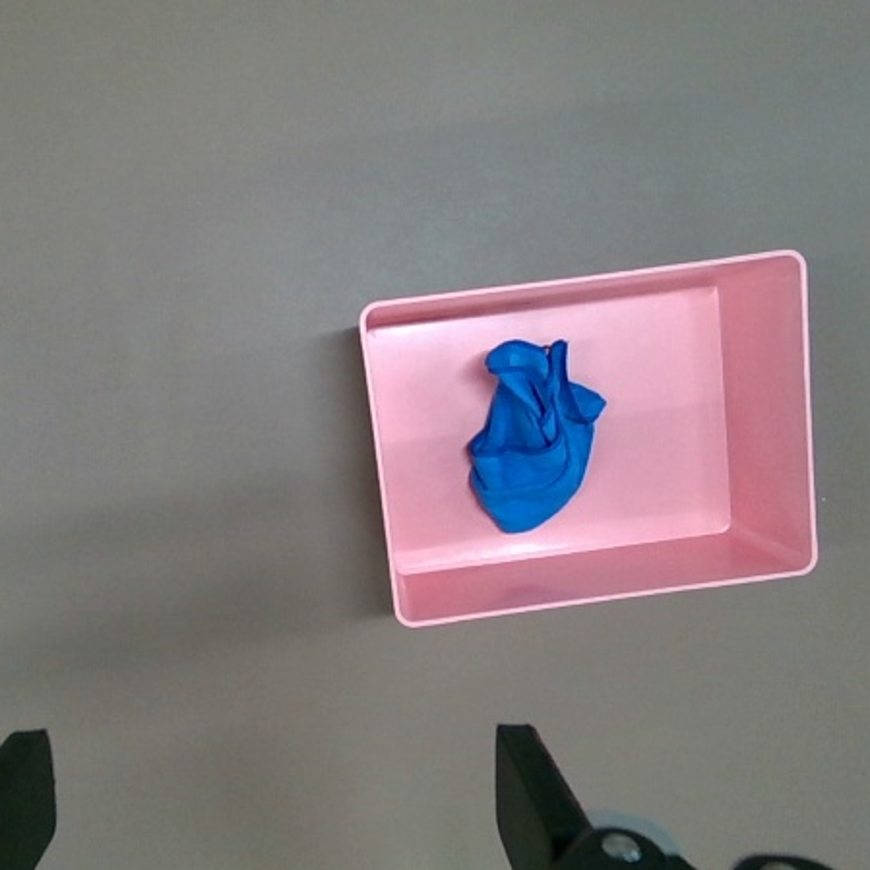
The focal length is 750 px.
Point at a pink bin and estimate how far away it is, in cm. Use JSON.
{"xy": [696, 498], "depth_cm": 65.3}
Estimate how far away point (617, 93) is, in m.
0.60
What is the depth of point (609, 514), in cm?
65.4
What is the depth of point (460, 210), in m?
0.61
